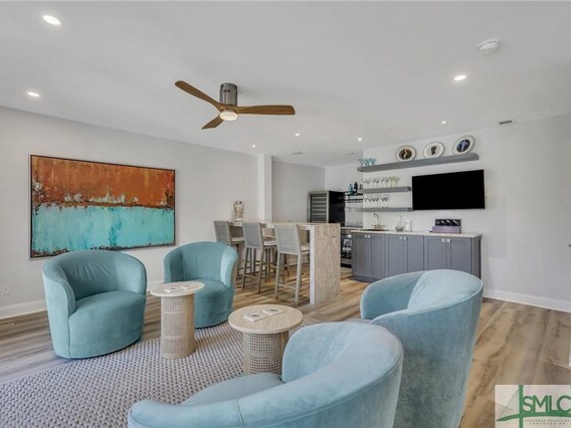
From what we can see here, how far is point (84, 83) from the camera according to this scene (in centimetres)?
294

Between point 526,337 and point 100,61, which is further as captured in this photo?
point 526,337

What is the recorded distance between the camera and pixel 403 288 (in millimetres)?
2166

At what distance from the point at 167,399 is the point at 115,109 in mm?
3296

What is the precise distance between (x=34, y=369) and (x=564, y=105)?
239 inches

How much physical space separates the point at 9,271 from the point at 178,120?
2807 mm

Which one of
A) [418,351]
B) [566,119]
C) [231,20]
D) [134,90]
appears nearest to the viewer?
[418,351]

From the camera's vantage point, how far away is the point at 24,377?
224 cm

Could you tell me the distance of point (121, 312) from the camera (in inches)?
105

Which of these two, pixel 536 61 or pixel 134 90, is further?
pixel 134 90

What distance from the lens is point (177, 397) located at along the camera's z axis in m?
2.05

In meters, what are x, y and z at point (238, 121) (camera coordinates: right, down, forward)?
(-0.65, -1.29, 4.15)

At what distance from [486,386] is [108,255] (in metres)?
3.60

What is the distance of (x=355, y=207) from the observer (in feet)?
25.1

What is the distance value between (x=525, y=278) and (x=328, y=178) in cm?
503

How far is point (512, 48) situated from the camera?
239 cm

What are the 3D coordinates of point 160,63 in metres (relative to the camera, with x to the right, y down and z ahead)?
(-1.08, -1.30, 2.56)

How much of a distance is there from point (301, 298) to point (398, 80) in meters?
3.03

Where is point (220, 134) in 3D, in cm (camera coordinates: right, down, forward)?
(-105, -129, 481)

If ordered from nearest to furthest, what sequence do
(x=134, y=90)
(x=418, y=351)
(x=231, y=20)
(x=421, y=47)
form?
(x=418, y=351), (x=231, y=20), (x=421, y=47), (x=134, y=90)

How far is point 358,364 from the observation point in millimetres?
845

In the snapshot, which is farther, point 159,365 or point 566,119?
point 566,119

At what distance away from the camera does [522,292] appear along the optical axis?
430cm
